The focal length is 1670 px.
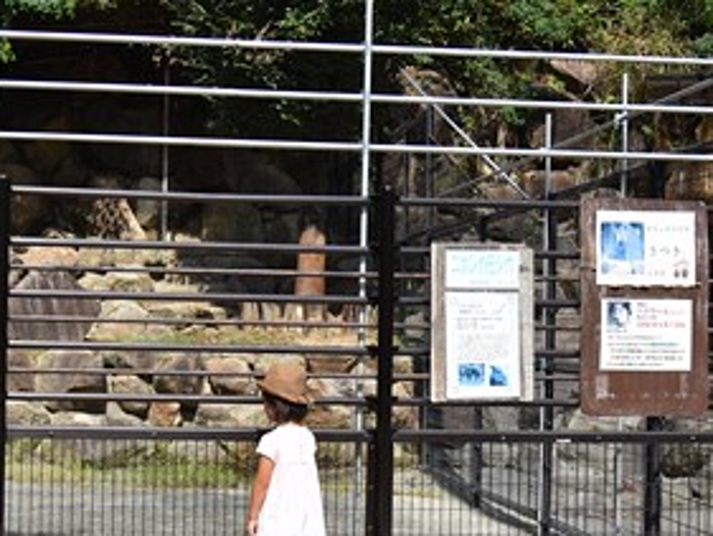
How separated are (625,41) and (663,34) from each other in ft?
2.34

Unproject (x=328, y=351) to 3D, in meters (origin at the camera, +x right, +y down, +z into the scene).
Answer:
(-0.15, 0.45, 8.86)

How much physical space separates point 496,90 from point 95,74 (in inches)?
261

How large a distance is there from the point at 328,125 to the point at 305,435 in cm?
1422

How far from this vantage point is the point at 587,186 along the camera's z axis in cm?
1206

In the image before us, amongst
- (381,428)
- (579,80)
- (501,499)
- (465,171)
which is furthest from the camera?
(579,80)

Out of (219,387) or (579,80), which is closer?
(219,387)

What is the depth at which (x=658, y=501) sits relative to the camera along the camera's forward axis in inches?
382

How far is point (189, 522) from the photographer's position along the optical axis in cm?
1060

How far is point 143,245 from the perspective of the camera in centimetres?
858

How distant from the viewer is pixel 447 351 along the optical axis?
9.04m

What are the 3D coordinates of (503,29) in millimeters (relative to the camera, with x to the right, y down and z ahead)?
(2275, -3705, 26137)

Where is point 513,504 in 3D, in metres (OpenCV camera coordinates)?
(1.08, 1.63, 11.58)

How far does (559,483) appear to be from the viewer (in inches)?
446

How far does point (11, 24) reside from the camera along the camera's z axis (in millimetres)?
25086

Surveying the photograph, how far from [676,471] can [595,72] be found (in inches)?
508

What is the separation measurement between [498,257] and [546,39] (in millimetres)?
17323

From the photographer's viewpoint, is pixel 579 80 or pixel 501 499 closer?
pixel 501 499

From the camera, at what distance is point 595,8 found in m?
26.3

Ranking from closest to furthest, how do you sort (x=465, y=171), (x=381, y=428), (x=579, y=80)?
(x=381, y=428)
(x=465, y=171)
(x=579, y=80)

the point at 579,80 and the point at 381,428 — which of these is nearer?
the point at 381,428

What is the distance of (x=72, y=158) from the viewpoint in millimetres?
25984

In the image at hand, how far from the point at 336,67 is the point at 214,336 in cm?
571
